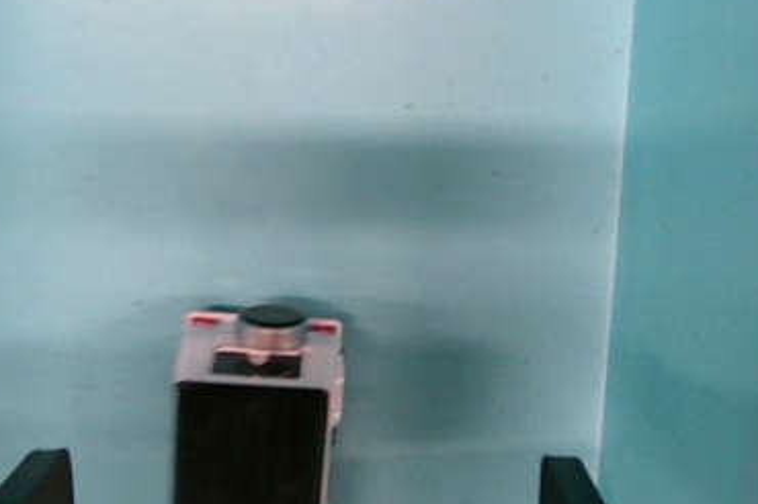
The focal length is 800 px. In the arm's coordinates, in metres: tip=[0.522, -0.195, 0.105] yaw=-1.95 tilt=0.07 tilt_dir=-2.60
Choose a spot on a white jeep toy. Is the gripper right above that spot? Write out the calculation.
White jeep toy: pixel (248, 494)
Where the gripper would land: (312, 356)
Offset right in the picture ≈ -0.019 m
Offset up in the picture ≈ -0.034 m
Picture right, in the arm's axes = (cos(yaw), sin(yaw)) = (cos(-1.95), sin(-1.95)) = (-0.370, -0.929)
Picture up, in the arm's axes = (-sin(yaw), cos(yaw)) = (0.929, -0.370)
Move = offset right × picture right + offset up × picture up = -0.019 × (-0.370, -0.929) + (-0.034) × (0.929, -0.370) = (-0.025, 0.030) m
Target = tip + move = (0.522, -0.195) + (-0.025, 0.030) = (0.497, -0.165) m
Distance to move = √((-0.025)² + 0.030²) = 0.039 m
Lined up (within 0.02 m)? 0.039 ≥ 0.02, so no
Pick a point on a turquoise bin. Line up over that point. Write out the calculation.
Turquoise bin: pixel (722, 205)
Where the gripper would land: (312, 356)
Offset right in the picture ≈ 0.108 m
Offset up in the picture ≈ 0.046 m
Picture right, in the arm's axes = (cos(yaw), sin(yaw)) = (cos(-1.95), sin(-1.95)) = (-0.370, -0.929)
Picture up, in the arm's axes = (-sin(yaw), cos(yaw)) = (0.929, -0.370)
Move = offset right × picture right + offset up × picture up = 0.108 × (-0.370, -0.929) + 0.046 × (0.929, -0.370) = (0.003, -0.117) m
Target = tip + move = (0.522, -0.195) + (0.003, -0.117) = (0.525, -0.312) m
Distance to move = √(0.003² + (-0.117)²) = 0.117 m
Lined up already (within 0.02 m)? 0.117 ≥ 0.02, so no
